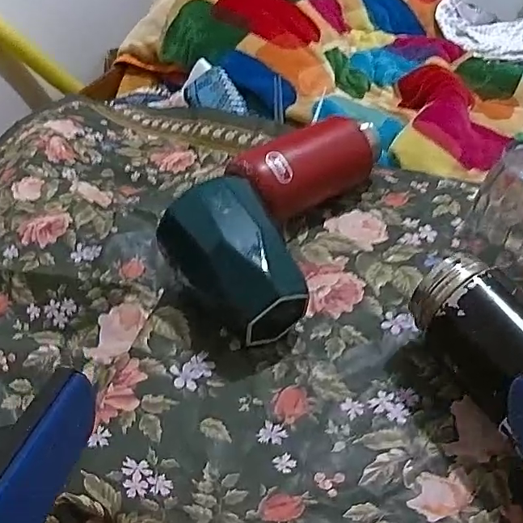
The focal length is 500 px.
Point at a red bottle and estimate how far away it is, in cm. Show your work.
Position in the image: (321, 162)
Opposite edges: (292, 131), (325, 200)
Span in the image = sqrt((325 - 292)^2 + (200 - 131)^2) = 76 px
Physical span: about 5.7 cm
Depth = focal length * physical span / span in the image = 500 * 5.7 / 76 = 37.5 cm
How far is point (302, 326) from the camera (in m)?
0.310
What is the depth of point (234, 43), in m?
0.701
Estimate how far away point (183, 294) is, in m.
0.323
